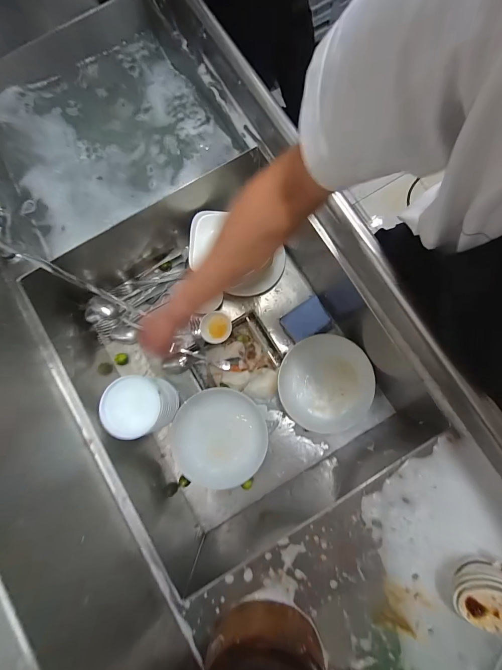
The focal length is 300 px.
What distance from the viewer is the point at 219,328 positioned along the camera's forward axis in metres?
0.701

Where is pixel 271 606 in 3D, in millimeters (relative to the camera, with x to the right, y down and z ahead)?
(29, 392, 430)

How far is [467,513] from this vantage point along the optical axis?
0.469 m

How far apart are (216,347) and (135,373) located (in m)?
0.198

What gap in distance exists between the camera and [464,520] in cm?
46.7

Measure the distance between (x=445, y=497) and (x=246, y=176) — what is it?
0.716 metres

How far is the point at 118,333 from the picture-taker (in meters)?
0.692

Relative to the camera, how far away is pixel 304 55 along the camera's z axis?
1.233m

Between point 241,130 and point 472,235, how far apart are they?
1.662 feet

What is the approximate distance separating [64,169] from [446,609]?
3.386 ft

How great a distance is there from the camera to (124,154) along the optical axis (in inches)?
24.72

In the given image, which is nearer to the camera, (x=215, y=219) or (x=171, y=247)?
(x=215, y=219)

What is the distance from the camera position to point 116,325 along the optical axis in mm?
714

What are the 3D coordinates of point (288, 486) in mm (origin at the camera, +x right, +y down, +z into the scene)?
(84, 335, 657)

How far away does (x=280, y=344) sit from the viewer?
0.701m

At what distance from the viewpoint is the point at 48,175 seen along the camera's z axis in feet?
2.047

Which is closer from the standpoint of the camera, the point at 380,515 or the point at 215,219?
the point at 380,515

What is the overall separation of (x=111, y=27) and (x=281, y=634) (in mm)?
1147

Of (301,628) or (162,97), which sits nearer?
(301,628)

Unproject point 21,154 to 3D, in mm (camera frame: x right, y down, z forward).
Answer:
(-515, -404, 668)

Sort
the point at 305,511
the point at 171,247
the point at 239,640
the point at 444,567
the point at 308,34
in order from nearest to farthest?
the point at 239,640, the point at 444,567, the point at 305,511, the point at 171,247, the point at 308,34

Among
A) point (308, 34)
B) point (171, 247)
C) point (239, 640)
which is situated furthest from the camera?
point (308, 34)

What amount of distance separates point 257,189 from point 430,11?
204mm
